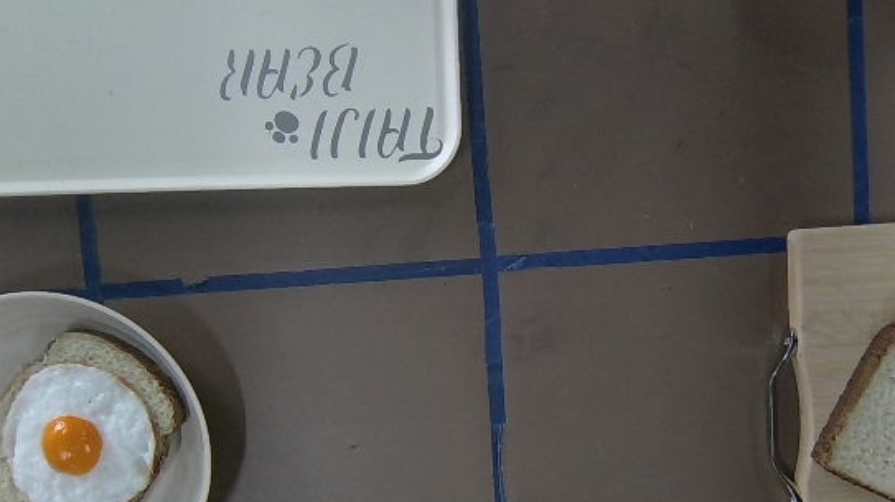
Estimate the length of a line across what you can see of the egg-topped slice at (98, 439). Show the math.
Real span ~ 9.1 cm
Opposite edges: (4, 439), (155, 439)
Apparent span = 155 - 4 = 151 px
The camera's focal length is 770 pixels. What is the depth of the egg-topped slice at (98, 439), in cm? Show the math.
Distance = focal length * real span / apparent span = 770 * 9.1 / 151 = 46.4 cm
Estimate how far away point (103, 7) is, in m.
0.456
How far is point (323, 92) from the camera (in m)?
0.463
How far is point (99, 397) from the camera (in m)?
0.454
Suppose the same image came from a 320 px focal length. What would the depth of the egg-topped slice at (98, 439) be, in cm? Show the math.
Distance = focal length * real span / apparent span = 320 * 9.1 / 151 = 19.3 cm
